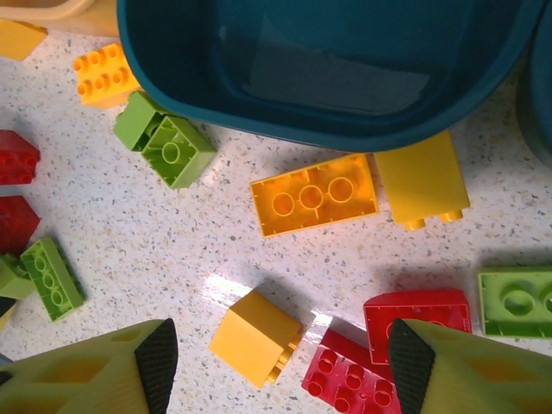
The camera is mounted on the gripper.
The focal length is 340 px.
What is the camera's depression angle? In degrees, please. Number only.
67
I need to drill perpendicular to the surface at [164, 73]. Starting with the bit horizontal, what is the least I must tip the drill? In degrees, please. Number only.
2
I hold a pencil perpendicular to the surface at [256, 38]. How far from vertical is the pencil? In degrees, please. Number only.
1
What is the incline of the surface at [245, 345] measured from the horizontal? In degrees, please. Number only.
0
